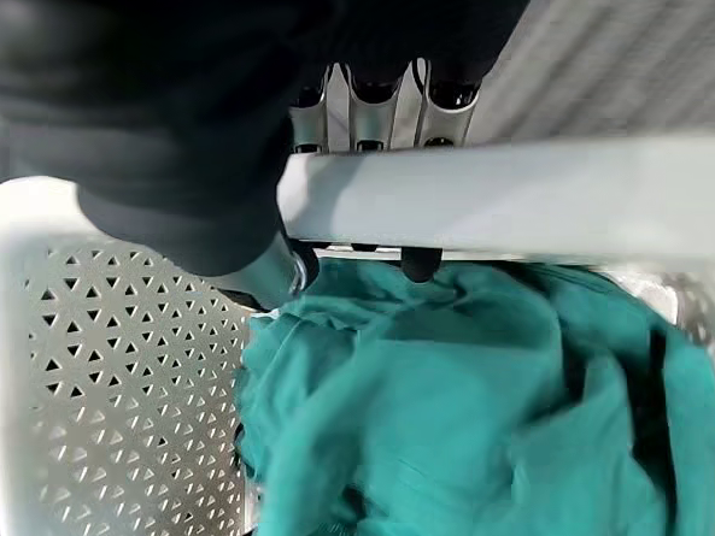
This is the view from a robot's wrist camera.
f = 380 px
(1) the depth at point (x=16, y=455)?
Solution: 148 mm
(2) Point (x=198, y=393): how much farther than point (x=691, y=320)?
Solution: 74 mm
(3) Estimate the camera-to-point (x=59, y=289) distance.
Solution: 152 mm
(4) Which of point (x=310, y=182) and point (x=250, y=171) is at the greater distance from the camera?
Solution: point (x=310, y=182)
